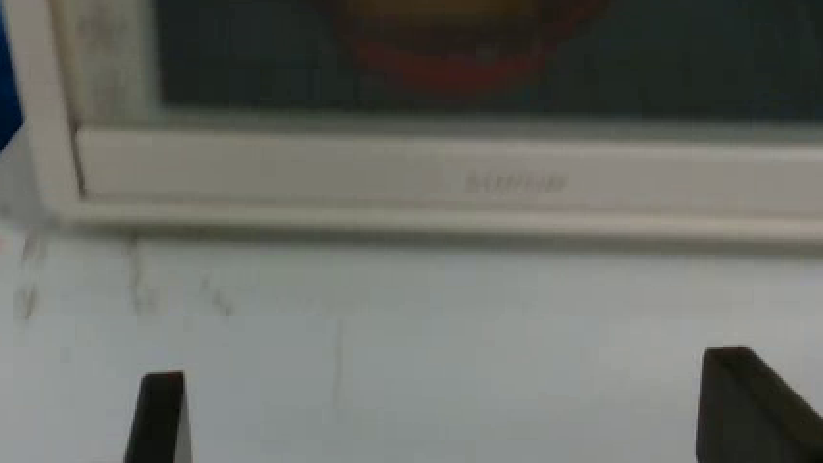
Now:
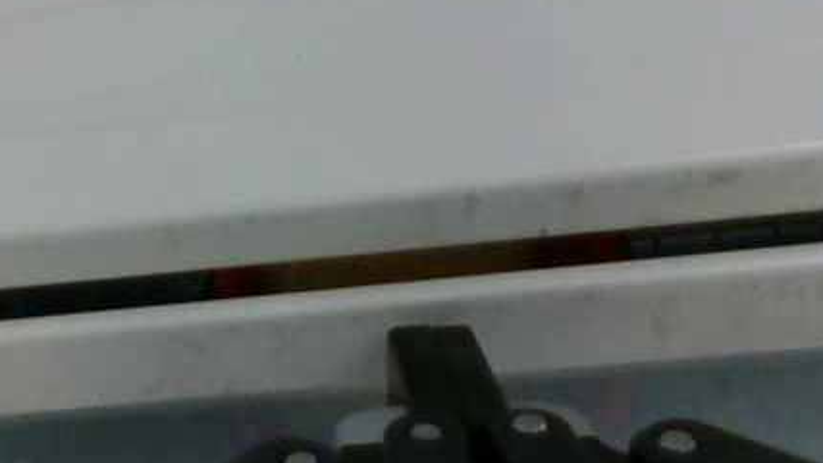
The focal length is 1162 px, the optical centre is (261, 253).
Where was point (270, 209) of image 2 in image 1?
out of view
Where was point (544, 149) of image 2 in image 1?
out of view
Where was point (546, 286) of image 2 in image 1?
out of view
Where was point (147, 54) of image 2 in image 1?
out of view
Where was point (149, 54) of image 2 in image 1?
out of view
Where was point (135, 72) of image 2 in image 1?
out of view
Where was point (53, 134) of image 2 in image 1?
out of view
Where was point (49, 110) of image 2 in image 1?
out of view
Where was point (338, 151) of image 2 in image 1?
out of view
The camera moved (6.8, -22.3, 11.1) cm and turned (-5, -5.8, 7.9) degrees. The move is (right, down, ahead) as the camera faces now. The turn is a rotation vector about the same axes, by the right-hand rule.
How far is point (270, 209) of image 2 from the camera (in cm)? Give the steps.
In image 1: out of view, so can't triangulate
Depth ≈ 18.3 cm
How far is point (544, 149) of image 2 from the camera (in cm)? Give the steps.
In image 1: out of view, so can't triangulate
Depth ≈ 18.0 cm
